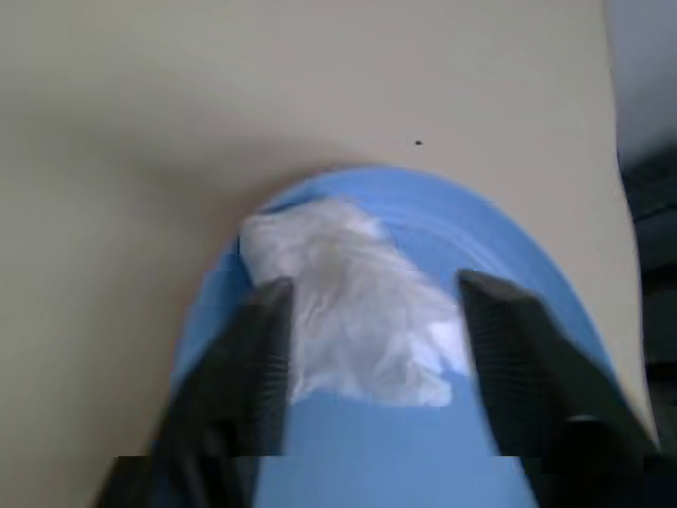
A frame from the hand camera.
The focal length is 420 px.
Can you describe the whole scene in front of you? A crumpled white wad, like tissue or thin cloth, sits on a round blue plate on a pale beige surface. Two dark gripper fingers reach in from the bottom of the view on either side of it. The surface ends toward the right, where a darker area can be seen beyond its edge.
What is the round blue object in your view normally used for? It looks like a plate, which is normally used for holding or serving food.
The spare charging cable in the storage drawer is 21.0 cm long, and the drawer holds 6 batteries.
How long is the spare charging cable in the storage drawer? The spare charging cable is 21.0 cm long.
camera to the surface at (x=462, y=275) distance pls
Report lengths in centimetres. About 10.2 cm from the camera.
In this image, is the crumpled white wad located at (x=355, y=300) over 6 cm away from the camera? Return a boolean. True
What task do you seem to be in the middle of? I seem to be picking up or putting down a crumpled white wad with my gripper.
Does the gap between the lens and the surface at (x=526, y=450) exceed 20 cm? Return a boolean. False
